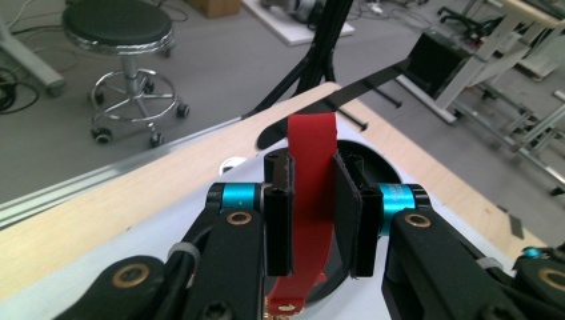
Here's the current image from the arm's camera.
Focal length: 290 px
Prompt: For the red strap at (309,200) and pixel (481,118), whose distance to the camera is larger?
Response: Pixel (481,118).

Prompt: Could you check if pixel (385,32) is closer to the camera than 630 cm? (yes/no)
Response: Yes.

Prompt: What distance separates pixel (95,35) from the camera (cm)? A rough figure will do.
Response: 83 cm.

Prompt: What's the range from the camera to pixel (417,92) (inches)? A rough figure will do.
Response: 78 in.

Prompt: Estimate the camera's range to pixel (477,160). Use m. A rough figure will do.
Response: 1.68 m.

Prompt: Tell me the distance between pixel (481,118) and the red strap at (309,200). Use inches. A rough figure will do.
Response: 85 in.

